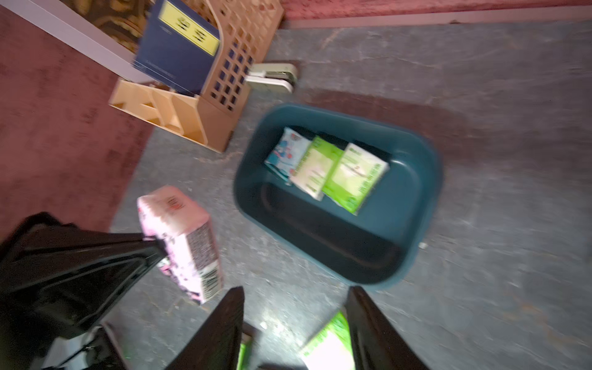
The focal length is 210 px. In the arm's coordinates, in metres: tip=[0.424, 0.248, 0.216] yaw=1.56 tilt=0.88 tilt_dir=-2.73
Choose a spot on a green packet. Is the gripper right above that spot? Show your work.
Green packet: pixel (360, 168)
Where the gripper would land: (358, 273)
Offset right in the picture ≈ 0.014 m
Offset up in the picture ≈ 0.115 m
Picture right, in the arm's axes = (cos(yaw), sin(yaw)) = (cos(1.56), sin(1.56)) = (0.011, 1.000)
Picture up, in the arm's axes = (-sin(yaw), cos(yaw)) = (-1.000, 0.011)
Move = offset right × picture right + offset up × picture up = 0.014 × (0.011, 1.000) + 0.115 × (-1.000, 0.011) = (-0.115, 0.015) m
Target = tip + move = (0.424, 0.248) + (-0.115, 0.015) = (0.309, 0.263) m
Length of the move = √((-0.115)² + 0.015²) = 0.116 m
Lined up (within 0.02 m)? 0.116 ≥ 0.02, so no
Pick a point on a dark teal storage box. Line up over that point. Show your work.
Dark teal storage box: pixel (364, 247)
Where the gripper would land: (358, 273)
Offset right in the picture ≈ 0.006 m
Offset up in the picture ≈ 0.027 m
Picture right, in the arm's axes = (cos(yaw), sin(yaw)) = (cos(1.56), sin(1.56)) = (0.011, 1.000)
Picture up, in the arm's axes = (-sin(yaw), cos(yaw)) = (-1.000, 0.011)
Move = offset right × picture right + offset up × picture up = 0.006 × (0.011, 1.000) + 0.027 × (-1.000, 0.011) = (-0.027, 0.006) m
Target = tip + move = (0.424, 0.248) + (-0.027, 0.006) = (0.397, 0.254) m
Length of the move = √((-0.027)² + 0.006²) = 0.028 m
Lined up before moving (within 0.02 m)? 0.028 ≥ 0.02, so no
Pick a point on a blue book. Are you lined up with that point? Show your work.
Blue book: pixel (179, 41)
Where the gripper would land: (358, 273)
Offset right in the picture ≈ -0.258 m
Offset up in the picture ≈ 0.351 m
Picture right, in the arm's axes = (cos(yaw), sin(yaw)) = (cos(1.56), sin(1.56)) = (0.011, 1.000)
Picture up, in the arm's axes = (-sin(yaw), cos(yaw)) = (-1.000, 0.011)
Move = offset right × picture right + offset up × picture up = -0.258 × (0.011, 1.000) + 0.351 × (-1.000, 0.011) = (-0.354, -0.254) m
Target = tip + move = (0.424, 0.248) + (-0.354, -0.254) = (0.070, -0.006) m
Length of the move = √((-0.354)² + (-0.254)²) = 0.436 m
Lined up (within 0.02 m)? 0.436 ≥ 0.02, so no
